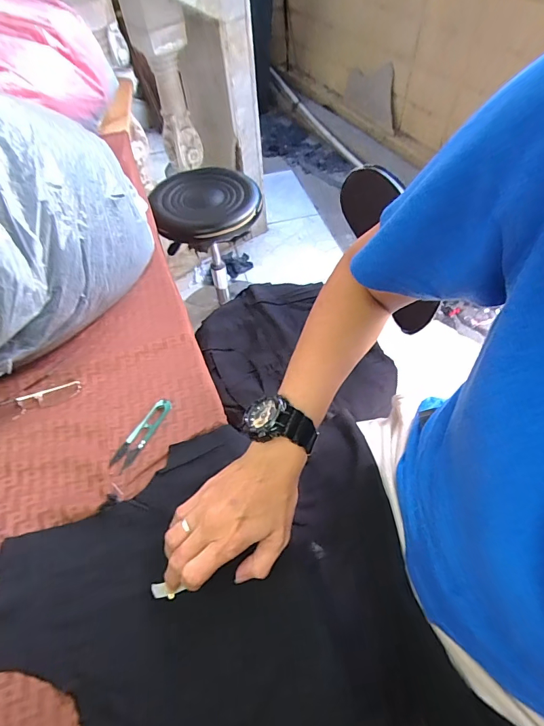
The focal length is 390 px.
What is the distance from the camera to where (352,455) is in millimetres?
521

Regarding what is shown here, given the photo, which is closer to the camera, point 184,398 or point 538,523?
point 538,523

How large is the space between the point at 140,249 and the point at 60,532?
0.420 metres

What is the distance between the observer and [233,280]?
1544 millimetres

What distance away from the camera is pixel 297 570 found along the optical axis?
1.430ft

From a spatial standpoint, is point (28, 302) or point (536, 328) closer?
point (536, 328)

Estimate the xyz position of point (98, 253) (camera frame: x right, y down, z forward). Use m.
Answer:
(-0.234, -0.147, 0.518)

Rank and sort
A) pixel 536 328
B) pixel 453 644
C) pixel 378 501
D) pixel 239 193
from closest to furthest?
pixel 536 328
pixel 453 644
pixel 378 501
pixel 239 193

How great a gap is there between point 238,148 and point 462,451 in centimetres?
145.2

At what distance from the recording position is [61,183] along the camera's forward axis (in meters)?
0.457

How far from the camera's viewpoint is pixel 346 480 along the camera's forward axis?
0.504 meters

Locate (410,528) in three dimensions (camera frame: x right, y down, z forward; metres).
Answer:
(0.156, 0.186, 0.433)

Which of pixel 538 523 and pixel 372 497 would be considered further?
pixel 372 497

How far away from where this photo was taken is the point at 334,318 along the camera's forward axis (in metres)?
0.381

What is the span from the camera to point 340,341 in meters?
0.382

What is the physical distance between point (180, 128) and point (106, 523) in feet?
4.426

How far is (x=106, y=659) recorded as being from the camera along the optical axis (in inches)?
13.49

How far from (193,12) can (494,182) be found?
4.309 ft

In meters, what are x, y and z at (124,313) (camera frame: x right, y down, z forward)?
(-0.230, -0.078, 0.601)

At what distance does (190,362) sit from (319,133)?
211.7 cm

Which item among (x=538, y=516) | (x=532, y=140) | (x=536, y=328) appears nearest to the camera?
(x=532, y=140)

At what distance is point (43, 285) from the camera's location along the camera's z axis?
42.7cm

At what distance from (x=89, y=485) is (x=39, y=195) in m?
0.327
